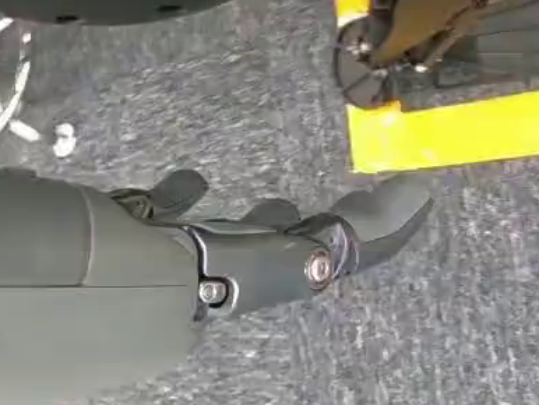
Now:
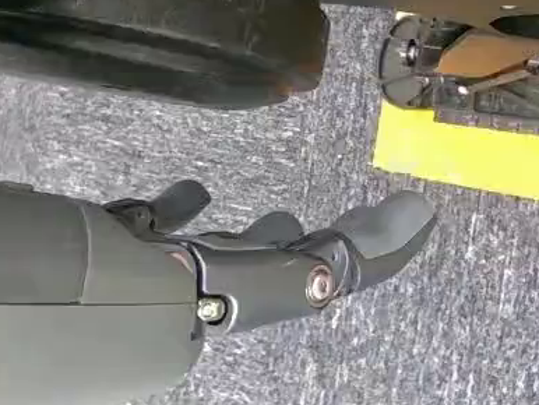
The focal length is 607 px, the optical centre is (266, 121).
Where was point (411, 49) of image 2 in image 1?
[361, 45]
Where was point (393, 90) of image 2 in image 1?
[354, 93]
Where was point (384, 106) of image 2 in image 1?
[351, 112]
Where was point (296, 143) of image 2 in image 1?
[275, 173]
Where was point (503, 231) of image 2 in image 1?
[497, 196]
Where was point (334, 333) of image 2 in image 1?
[362, 352]
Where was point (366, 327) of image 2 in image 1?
[392, 336]
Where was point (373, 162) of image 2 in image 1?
[354, 169]
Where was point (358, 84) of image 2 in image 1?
[320, 99]
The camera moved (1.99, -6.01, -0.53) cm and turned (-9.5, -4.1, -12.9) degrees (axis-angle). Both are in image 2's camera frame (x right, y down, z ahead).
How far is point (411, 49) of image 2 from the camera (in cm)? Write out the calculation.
Same point in image 1: (361, 45)
Lens distortion: small
Without the rotation = (361, 45) rotated by (9.5, 4.1, 12.9) degrees = (437, -32)
Parallax in y = -32 - 49 = -81 px
Pixels from centre = -32 - 121 = -153 px
Depth = (focal length · move down - pixels from centre · move ahead) / parallax = (607 · (-6.01) - (-153) · (-0.53)) / (-81) = (-3648.07 - 81.09) / (-81) = -3729.16 / (-81) = 46.0 cm
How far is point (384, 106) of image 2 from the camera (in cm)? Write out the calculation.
Same point in image 1: (351, 112)
Lens distortion: small
Without the rotation = (351, 112) rotated by (9.5, 4.1, 12.9) degrees = (408, 35)
Parallax in y = 35 - 106 = -71 px
Pixels from centre = 35 - 121 = -86 px
Depth = (focal length · move down - pixels from centre · move ahead) / parallax = (607 · (-6.01) - (-86) · (-0.53)) / (-71) = (-3648.07 - 45.58) / (-71) = -3693.65 / (-71) = 52.0 cm
